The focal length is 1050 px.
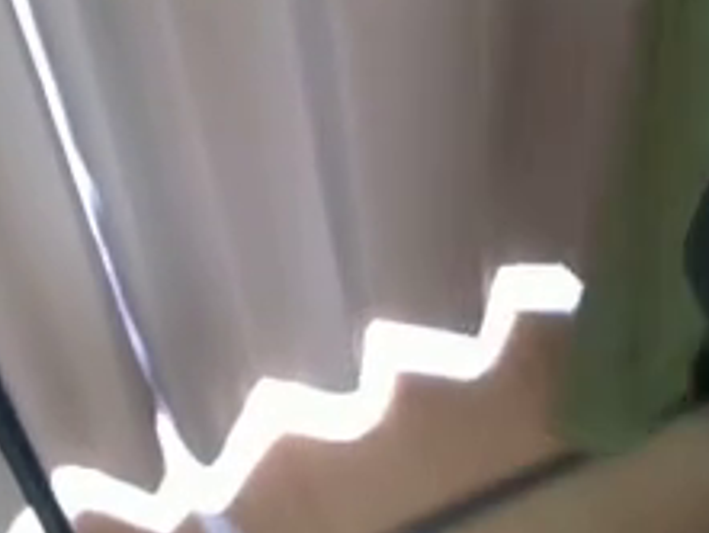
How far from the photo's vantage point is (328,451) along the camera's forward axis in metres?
1.211

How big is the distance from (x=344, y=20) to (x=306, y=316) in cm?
34.2

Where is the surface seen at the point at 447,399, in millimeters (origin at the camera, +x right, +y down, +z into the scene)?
(105, 157, 1252)

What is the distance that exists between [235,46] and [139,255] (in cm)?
20.5

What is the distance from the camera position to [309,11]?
0.814m

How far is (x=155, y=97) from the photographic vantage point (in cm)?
79.5

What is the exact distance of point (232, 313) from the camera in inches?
40.02

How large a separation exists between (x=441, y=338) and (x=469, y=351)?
0.206 feet

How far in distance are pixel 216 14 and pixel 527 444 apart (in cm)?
66.0

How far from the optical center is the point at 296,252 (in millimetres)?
995

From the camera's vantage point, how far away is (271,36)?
31.88 inches

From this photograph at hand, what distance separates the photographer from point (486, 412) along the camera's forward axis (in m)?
1.242

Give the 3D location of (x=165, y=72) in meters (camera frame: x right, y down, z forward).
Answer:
(-0.146, -0.149, 0.787)

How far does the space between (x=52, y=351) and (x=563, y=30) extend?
1.783ft

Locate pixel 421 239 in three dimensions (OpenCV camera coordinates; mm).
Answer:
(65, -28, 1074)

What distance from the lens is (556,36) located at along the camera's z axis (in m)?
0.972

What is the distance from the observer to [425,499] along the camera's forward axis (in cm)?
117.3
